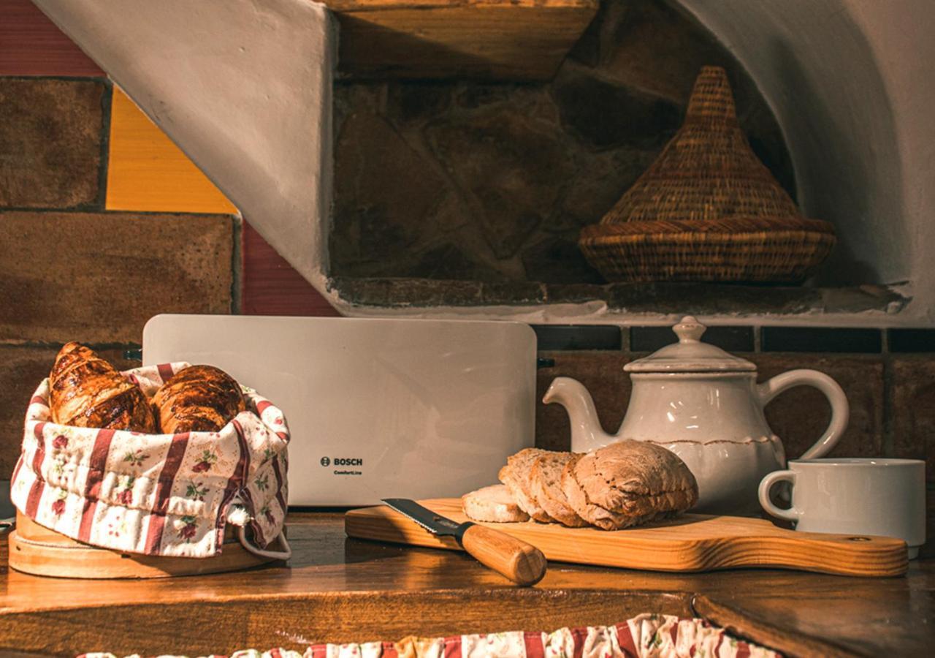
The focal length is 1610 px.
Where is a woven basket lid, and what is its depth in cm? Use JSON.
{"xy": [706, 177], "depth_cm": 179.8}
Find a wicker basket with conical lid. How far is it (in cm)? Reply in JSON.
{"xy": [706, 209], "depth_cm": 178.2}
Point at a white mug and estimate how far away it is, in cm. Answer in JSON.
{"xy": [855, 497], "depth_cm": 132.0}
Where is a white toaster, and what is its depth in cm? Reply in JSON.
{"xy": [373, 396], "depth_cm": 155.9}
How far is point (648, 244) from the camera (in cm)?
175.6
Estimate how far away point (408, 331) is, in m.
1.570
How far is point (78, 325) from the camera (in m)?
1.703
